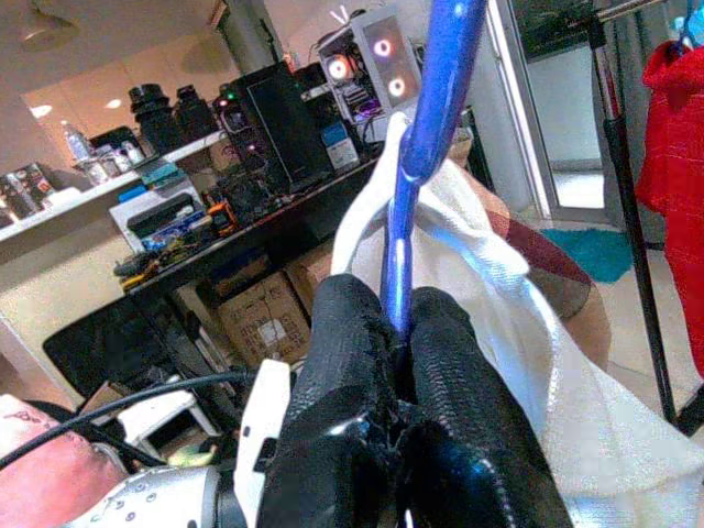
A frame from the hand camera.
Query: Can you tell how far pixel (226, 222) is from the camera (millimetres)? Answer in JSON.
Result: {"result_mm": 1363}
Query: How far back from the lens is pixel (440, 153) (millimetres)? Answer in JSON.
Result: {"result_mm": 78}
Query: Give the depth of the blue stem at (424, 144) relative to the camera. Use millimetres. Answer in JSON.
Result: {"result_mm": 77}
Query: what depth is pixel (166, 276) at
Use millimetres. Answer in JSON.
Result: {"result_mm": 1241}
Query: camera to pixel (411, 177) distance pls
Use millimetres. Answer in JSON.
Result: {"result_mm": 82}
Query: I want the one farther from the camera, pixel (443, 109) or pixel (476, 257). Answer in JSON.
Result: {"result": "pixel (476, 257)"}
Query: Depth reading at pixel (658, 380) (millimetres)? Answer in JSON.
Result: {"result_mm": 840}
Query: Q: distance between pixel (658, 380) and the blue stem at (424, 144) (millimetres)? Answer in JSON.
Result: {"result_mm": 986}
